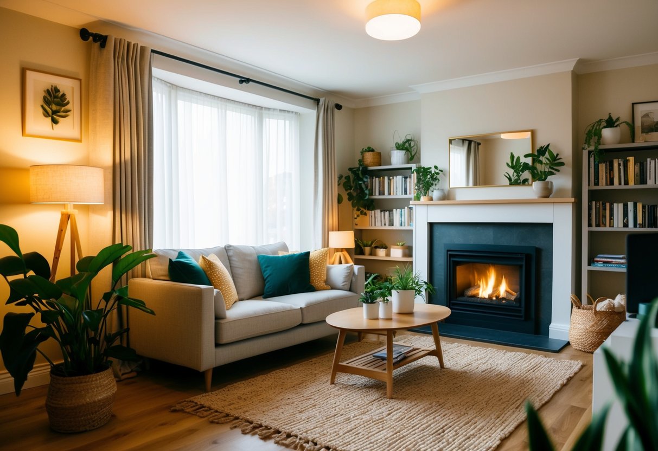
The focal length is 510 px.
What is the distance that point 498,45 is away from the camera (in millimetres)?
4125

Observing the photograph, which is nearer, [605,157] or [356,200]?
[605,157]

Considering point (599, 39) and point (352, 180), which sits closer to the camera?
point (599, 39)

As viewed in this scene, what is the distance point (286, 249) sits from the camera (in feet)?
15.9

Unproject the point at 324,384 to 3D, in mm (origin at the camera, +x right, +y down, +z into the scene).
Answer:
(-28, 1033, 3283)

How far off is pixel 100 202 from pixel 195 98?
5.76ft

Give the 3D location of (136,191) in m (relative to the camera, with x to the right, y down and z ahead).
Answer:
(-1.41, -0.25, 3.71)

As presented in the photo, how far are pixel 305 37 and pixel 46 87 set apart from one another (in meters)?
1.87

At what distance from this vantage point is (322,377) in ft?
11.3

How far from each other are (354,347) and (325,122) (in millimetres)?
2591

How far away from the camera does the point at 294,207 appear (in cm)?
577

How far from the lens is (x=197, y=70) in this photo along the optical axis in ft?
14.2

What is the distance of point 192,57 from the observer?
4.29 m

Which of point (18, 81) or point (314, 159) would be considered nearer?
point (18, 81)

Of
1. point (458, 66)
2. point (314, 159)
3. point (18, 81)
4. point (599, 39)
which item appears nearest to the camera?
point (18, 81)

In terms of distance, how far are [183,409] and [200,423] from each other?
23 cm

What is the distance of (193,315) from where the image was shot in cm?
316

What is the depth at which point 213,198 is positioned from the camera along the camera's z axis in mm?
4855

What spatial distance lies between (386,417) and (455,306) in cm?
268

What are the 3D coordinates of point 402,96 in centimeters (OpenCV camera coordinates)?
(84, -149, 582)

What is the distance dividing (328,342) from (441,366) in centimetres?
120

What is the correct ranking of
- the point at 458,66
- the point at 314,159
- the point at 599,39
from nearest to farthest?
the point at 599,39 < the point at 458,66 < the point at 314,159

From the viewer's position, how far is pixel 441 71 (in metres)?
4.87
